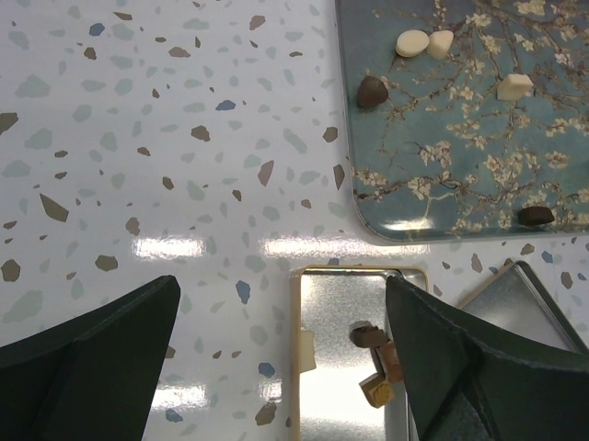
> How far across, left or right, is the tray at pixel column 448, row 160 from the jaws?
right by 0.169 metres
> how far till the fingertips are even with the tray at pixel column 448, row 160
0.225 metres
